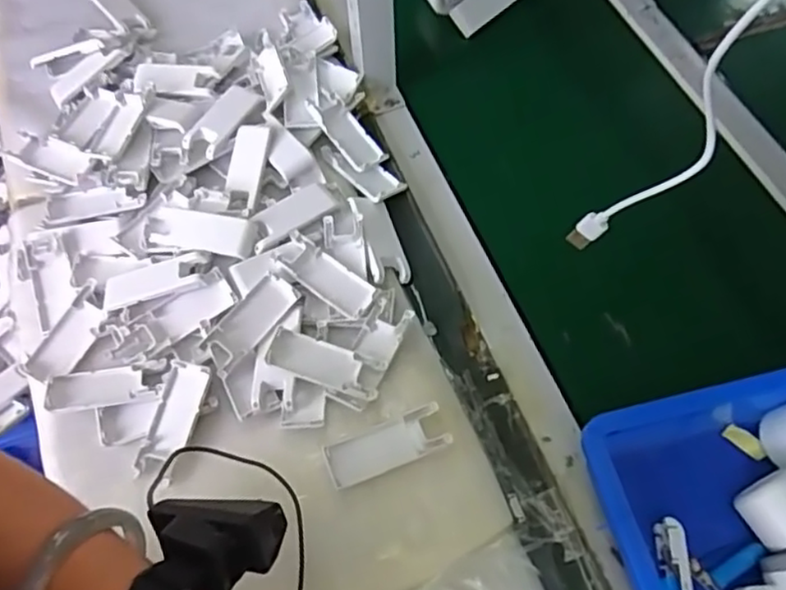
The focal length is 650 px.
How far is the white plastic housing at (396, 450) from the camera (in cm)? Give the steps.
Edges: (334, 483), (450, 433)
Actual size ~ 10.6 cm
Size in pixels = sqrt((450 - 334)**2 + (483 - 433)**2) = 126 px
Distance from the camera = focal length * actual size / size in pixels = 650 * 10.6 / 126 = 54.7 cm
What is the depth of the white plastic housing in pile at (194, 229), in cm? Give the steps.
Edges: (146, 224), (255, 240)
Actual size ~ 10.7 cm
Size in pixels = sqrt((255 - 146)**2 + (240 - 224)**2) = 110 px
Distance from the camera = focal length * actual size / size in pixels = 650 * 10.7 / 110 = 63.2 cm
